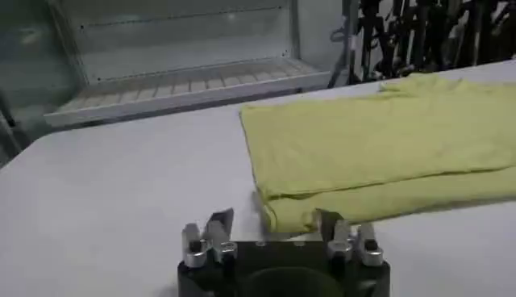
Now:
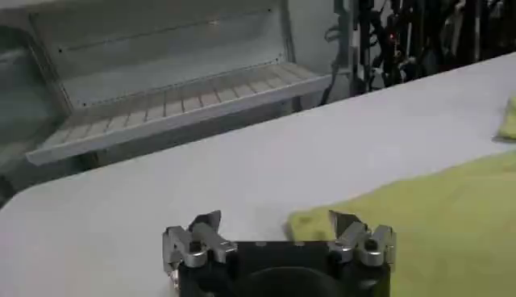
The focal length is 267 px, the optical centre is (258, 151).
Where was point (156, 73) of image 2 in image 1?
[169, 56]
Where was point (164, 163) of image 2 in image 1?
[168, 122]
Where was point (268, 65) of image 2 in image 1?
[274, 59]
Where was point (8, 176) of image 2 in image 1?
[27, 133]
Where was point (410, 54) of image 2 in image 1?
[411, 62]
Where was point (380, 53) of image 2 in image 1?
[382, 59]
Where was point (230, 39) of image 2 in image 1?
[240, 31]
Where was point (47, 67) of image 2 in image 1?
[69, 41]
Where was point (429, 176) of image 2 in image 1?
[385, 142]
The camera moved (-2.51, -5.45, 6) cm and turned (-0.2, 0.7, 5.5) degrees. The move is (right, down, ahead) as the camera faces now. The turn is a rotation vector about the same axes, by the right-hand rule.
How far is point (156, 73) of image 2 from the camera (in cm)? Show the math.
Match in image 1: (169, 56)
Lens distortion: small
With the camera's turn undone = (169, 56) rotated by (0.2, -0.7, -5.5) degrees = (156, 64)
Parallax in y = 64 - 73 = -9 px, too small to triangulate
Depth by eye: about 104.6 cm
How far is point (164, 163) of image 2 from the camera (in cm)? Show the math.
Match in image 1: (168, 122)
Lens distortion: small
With the camera's turn undone = (168, 122) rotated by (0.2, -0.7, -5.5) degrees = (162, 130)
Parallax in y = 130 - 163 = -33 px
Pixels from centre = 130 - 151 = -21 px
Depth = (focal length * move down - pixels from centre * move ahead) / parallax = (267 * (-5.45) - (-21) * 6) / (-33) = (-1455.15 - (-126)) / (-33) = -1329.15 / (-33) = 40.3 cm
